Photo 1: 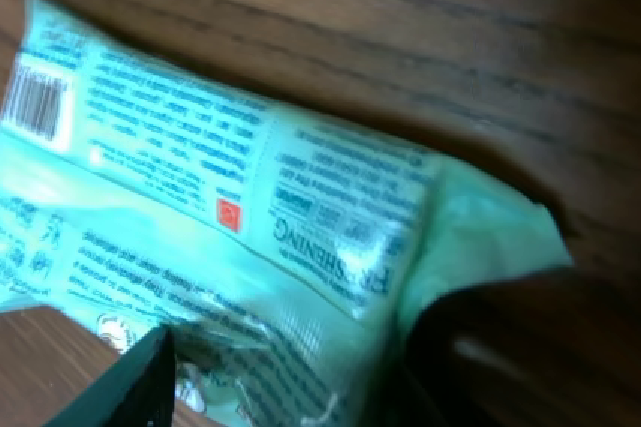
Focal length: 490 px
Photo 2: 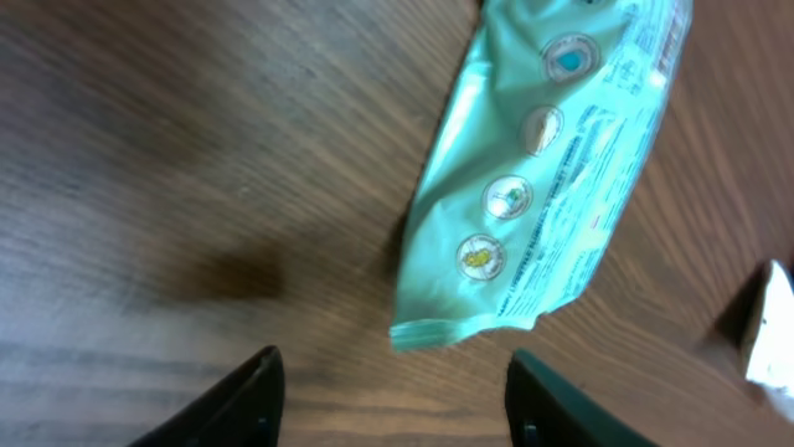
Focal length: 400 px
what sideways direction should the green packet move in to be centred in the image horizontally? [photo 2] left
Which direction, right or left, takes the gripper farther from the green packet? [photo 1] right
